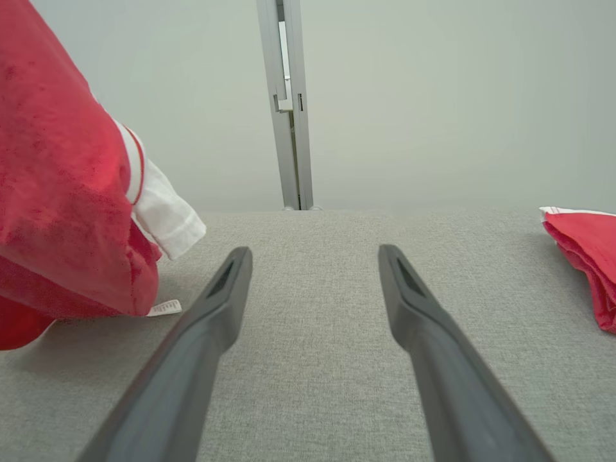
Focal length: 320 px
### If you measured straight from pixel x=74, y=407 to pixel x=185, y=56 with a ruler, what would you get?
67.4 centimeters

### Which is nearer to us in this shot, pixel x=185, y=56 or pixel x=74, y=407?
Pixel x=74, y=407

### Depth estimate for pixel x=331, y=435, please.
19.1 centimeters

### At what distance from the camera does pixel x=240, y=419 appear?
20.1 centimeters

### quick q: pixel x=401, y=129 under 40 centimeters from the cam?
Nope

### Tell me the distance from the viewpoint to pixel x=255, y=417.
20.2 centimeters

